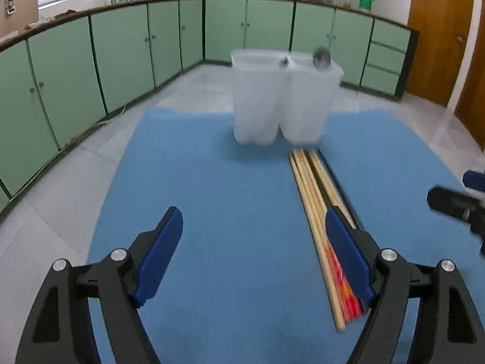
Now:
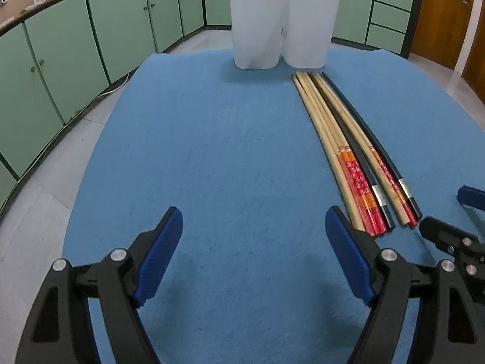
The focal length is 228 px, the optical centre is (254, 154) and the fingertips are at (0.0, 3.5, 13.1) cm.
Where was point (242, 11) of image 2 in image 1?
[244, 89]
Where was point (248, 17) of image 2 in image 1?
[252, 96]
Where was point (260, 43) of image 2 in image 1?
[260, 121]
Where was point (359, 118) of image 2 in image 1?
[348, 203]
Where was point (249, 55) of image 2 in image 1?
[248, 132]
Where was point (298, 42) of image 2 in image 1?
[296, 119]
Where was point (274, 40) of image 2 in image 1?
[273, 118]
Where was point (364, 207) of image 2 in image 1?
[344, 296]
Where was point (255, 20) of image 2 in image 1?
[257, 99]
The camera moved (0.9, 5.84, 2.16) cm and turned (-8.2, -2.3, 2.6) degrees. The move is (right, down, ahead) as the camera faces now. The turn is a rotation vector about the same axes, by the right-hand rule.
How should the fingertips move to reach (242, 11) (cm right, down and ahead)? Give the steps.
Match in image 1: (244, 89)
Lens distortion: too large to triangulate
Depth by eye ≈ 24.2 cm
Right of the camera ≈ -1.5 cm
Down from the camera ≈ -17.7 cm
Offset = (right, down, depth) - fingertips = (-1.5, -17.7, 24.2) - (0.0, 3.5, 13.1) = (-1.5, -21.2, 11.1) cm
Between the fingers? no
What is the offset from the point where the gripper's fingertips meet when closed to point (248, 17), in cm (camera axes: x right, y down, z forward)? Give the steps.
Match in image 1: (252, 96)
Lens distortion: too large to triangulate
Depth by eye ≈ 24.7 cm
Right of the camera ≈ -0.7 cm
Down from the camera ≈ -17.1 cm
Offset = (right, down, depth) - fingertips = (-0.7, -17.1, 24.7) - (0.0, 3.5, 13.1) = (-0.7, -20.6, 11.6) cm
Between the fingers? no
